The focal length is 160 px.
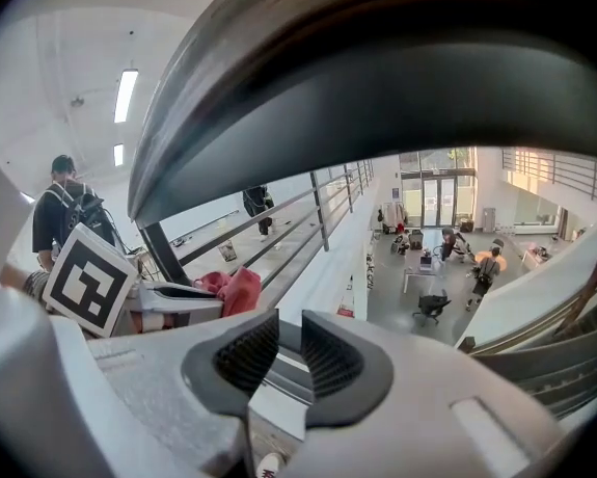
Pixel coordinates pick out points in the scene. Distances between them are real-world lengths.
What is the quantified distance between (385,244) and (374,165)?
3.25 metres

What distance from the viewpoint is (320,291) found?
106.0 centimetres

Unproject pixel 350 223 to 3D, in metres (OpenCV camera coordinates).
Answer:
(0.701, -0.200, 2.040)

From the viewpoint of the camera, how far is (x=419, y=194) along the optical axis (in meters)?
5.49

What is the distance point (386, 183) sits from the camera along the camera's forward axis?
5.79m

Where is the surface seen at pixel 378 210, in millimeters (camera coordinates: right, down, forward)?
(3509, -1223, 6366)

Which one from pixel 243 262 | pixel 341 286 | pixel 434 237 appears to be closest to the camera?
pixel 243 262

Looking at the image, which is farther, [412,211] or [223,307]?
[412,211]

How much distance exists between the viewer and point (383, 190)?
5965 mm

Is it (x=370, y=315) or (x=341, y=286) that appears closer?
(x=341, y=286)

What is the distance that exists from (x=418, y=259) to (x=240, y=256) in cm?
426.8

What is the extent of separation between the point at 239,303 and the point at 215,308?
0.115ft

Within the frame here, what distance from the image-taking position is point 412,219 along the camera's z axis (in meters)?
6.02

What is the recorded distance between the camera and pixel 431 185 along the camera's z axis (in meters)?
5.13

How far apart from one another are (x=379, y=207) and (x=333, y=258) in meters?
6.07

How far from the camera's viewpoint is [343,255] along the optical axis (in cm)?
141.2

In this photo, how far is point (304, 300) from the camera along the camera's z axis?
3.293 feet

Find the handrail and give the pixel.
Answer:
(369, 76)
